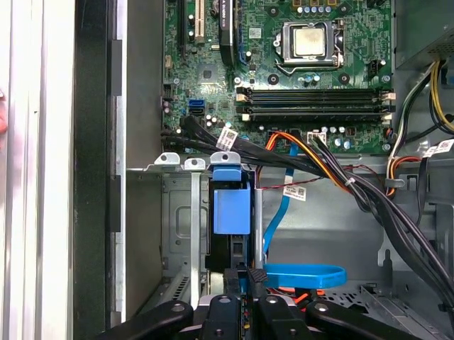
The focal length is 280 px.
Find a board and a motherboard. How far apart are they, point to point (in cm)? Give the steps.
Board: at (199, 77), depth ≈ 31.1 cm
Motherboard: at (256, 67), depth ≈ 30.8 cm
Difference across the image ≈ 6.3 cm
Depth difference = 31.1 - 30.8 = 0.3 cm
Total distance = sqrt(difference across the image^2 + depth difference^2) = sqrt(6.3^2 + 0.3^2) = 6.3 cm
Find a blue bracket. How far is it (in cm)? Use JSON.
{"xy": [311, 276], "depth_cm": 16.0}
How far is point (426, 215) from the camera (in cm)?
30.2
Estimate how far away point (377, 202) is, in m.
0.234
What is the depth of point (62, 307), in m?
0.338
